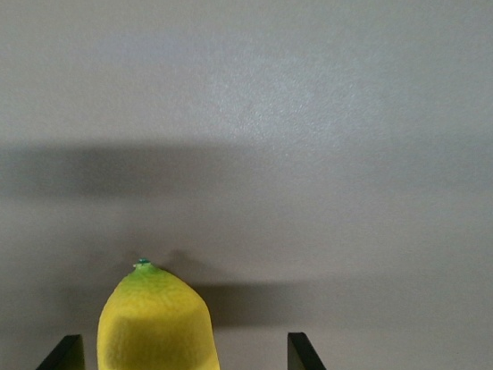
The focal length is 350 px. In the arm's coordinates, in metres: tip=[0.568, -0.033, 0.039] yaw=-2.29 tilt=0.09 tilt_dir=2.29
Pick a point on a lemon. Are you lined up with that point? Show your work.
Lemon: at (158, 349)
Spot straight below the gripper: (186, 338)
Gap right in the image ≈ -0.011 m
Gap up in the image ≈ -0.001 m
Image right, in the arm's axes = (cos(yaw), sin(yaw)) = (cos(-2.29), sin(-2.29)) = (-0.659, -0.752)
Image up, in the arm's axes = (-sin(yaw), cos(yaw)) = (0.752, -0.659)
Move = gap right × image right + gap up × image up = -0.011 × (-0.659, -0.752) + (-0.001) × (0.752, -0.659) = (0.006, 0.009) m
Goal = tip + move = (0.568, -0.033) + (0.006, 0.009) = (0.574, -0.024) m
Distance to move = √(0.006² + 0.009²) = 0.011 m
Lined up (within 0.02 m)? 0.011 < 0.02, so yes
